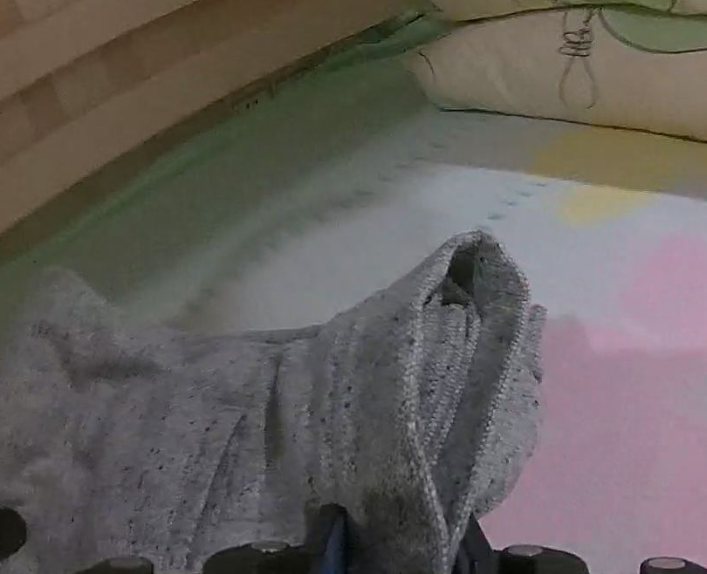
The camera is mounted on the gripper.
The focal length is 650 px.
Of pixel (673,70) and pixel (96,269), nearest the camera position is pixel (673,70).
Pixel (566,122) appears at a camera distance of 22.1 inches.
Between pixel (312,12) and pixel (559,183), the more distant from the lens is pixel (312,12).
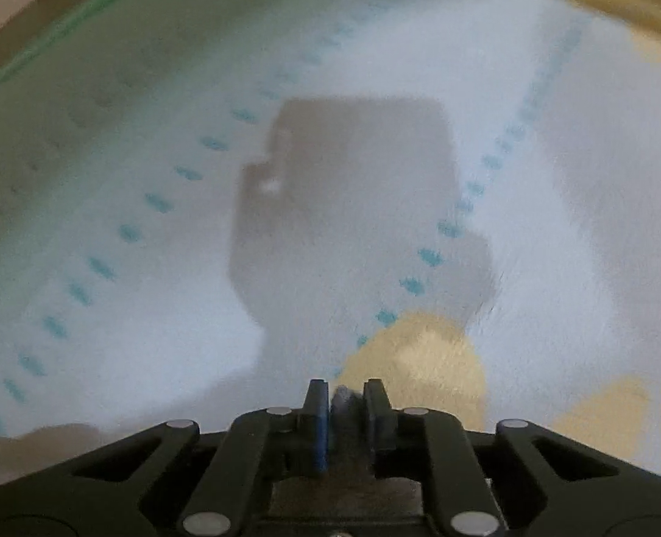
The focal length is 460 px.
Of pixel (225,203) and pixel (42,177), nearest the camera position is pixel (225,203).
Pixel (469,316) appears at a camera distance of 8.0 inches.
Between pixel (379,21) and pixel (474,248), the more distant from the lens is pixel (379,21).
